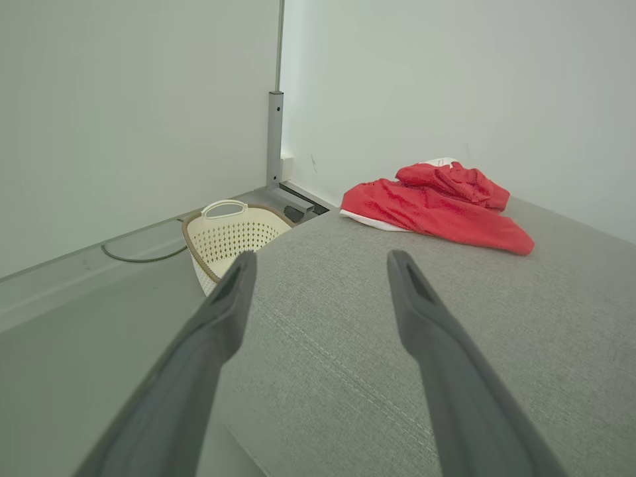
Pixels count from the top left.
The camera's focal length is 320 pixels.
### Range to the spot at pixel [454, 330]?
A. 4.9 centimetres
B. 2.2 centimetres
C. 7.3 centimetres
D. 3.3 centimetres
C

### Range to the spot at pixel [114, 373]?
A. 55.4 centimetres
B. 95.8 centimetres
A

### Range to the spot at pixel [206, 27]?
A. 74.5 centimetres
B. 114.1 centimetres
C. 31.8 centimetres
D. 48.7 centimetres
A

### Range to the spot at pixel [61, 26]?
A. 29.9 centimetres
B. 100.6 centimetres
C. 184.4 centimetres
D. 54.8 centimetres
D

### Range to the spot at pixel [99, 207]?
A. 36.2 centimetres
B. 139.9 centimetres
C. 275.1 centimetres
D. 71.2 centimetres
D

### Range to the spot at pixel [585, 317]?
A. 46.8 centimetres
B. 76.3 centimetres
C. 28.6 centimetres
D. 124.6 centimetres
C

